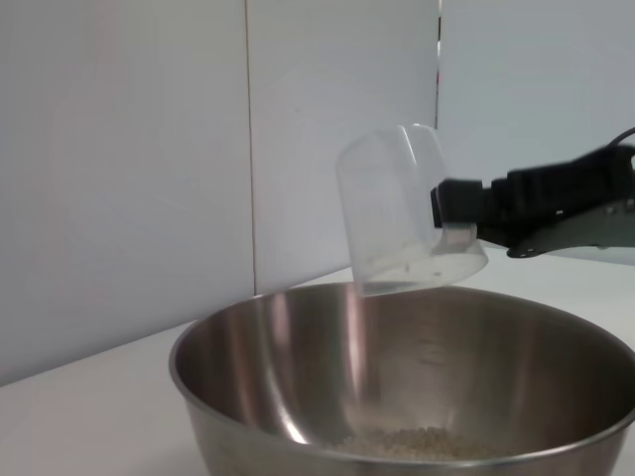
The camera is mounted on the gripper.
When the point at (349, 303) and the point at (208, 117) are compared by camera distance, the farther is the point at (208, 117).
Measured from the camera, the bowl @ (259, 398) is 35.6cm away.
Relative to the camera, the point at (342, 151) sits at a depth of 75.9cm.
